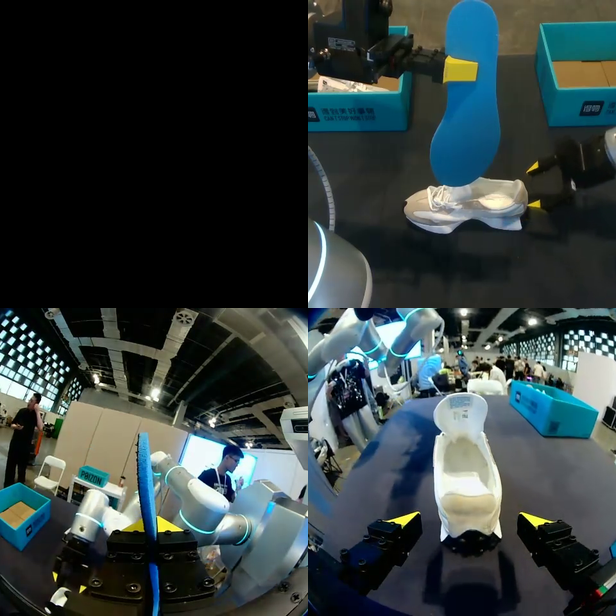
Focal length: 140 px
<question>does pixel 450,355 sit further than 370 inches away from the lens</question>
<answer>no</answer>
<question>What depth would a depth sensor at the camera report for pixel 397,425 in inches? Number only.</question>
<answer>20.7</answer>
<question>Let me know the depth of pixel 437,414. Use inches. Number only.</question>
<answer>7.0</answer>
